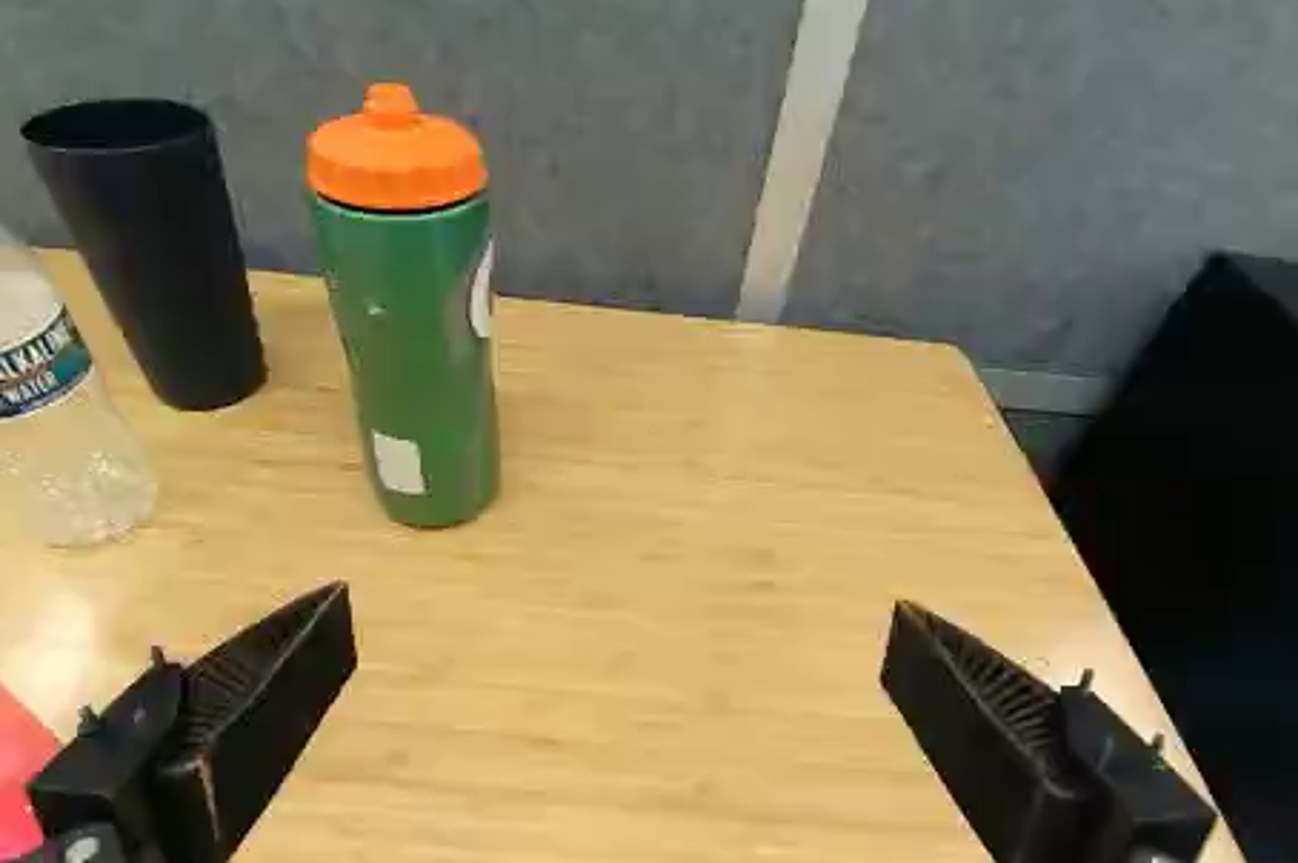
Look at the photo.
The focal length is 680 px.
1. is the green bottle narrow enough for a gripper opening of 6.6 inches?
yes
2. The black cup is the target. Which way does the green bottle have to move in the image to reach it, right or left?
left
